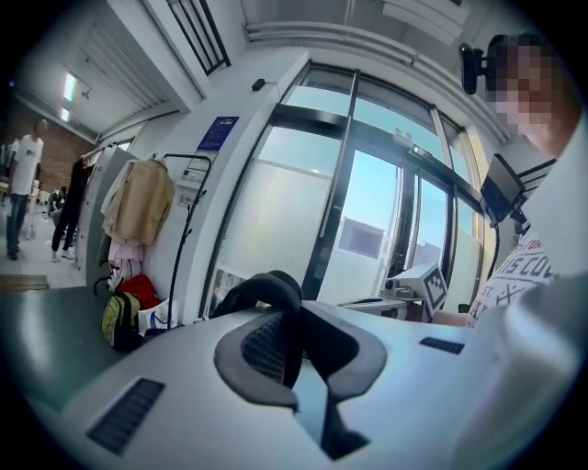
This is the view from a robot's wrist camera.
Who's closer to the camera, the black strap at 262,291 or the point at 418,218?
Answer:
black strap at 262,291
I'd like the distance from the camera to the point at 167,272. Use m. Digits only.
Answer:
1.0
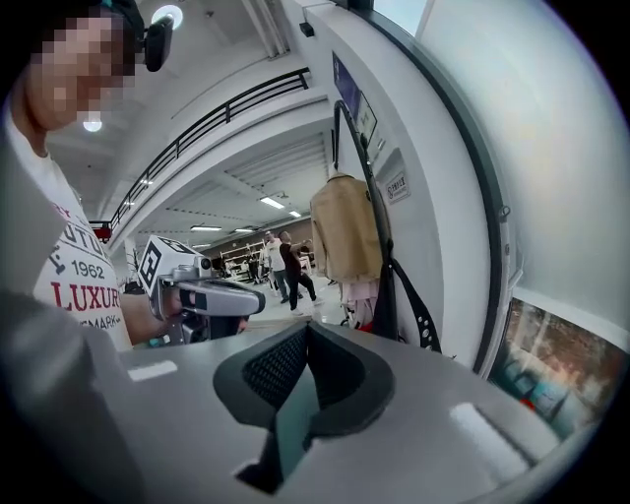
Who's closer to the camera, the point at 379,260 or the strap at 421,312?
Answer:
strap at 421,312
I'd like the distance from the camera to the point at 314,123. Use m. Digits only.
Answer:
1.4
